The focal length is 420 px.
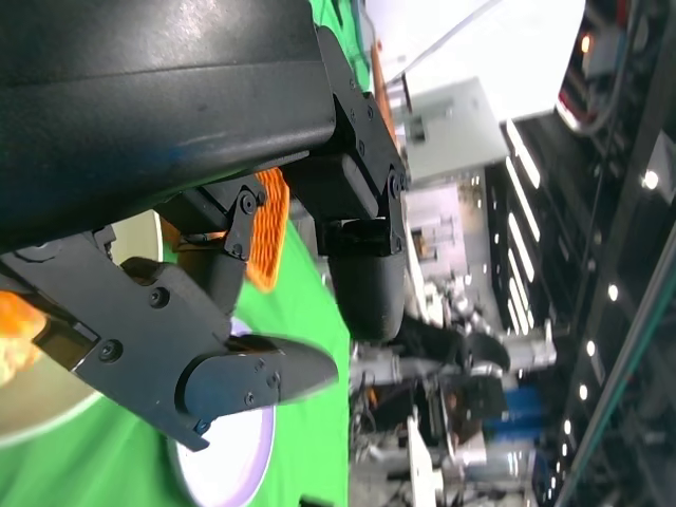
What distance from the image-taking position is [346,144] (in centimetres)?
11.2

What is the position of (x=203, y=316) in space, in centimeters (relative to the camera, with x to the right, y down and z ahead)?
(-3.1, 1.4, 9.1)

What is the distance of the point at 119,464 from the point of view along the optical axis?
0.320 m

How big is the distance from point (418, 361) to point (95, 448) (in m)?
2.720

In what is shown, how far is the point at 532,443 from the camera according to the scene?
232.68 inches

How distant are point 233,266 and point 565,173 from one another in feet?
19.350

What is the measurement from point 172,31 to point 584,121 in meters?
5.576

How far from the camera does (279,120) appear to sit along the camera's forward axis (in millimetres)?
72

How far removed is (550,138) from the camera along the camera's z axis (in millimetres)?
5332

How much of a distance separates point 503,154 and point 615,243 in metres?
4.017

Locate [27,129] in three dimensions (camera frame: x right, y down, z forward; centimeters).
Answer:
(-3.6, -1.4, 4.6)

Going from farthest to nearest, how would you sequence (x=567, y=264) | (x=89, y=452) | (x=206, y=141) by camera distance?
(x=567, y=264) → (x=89, y=452) → (x=206, y=141)

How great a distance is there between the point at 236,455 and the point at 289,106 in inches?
18.84

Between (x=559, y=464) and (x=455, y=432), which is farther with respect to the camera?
(x=559, y=464)

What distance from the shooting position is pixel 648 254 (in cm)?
410.0

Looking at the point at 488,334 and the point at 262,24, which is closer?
the point at 262,24

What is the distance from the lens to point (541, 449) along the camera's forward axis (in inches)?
231.57

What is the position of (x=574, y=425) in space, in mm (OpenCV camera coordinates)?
(3251, 2429, 5823)

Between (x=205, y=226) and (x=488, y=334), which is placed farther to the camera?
(x=488, y=334)

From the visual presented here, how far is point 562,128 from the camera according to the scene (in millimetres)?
5068

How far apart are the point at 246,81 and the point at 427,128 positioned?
1.653 meters

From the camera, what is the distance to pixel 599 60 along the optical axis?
13.865ft

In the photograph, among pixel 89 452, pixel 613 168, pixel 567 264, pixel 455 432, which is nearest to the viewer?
pixel 89 452
